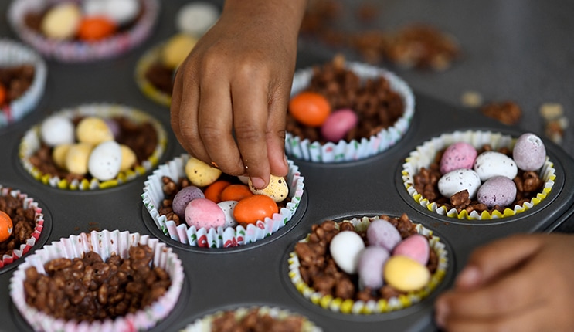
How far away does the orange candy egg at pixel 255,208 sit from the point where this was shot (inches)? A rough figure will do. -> 20 in
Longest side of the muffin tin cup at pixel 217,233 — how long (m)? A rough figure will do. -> 0.07 m
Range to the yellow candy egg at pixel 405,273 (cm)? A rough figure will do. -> 47 cm
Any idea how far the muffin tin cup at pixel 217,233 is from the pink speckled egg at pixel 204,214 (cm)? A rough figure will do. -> 1 cm
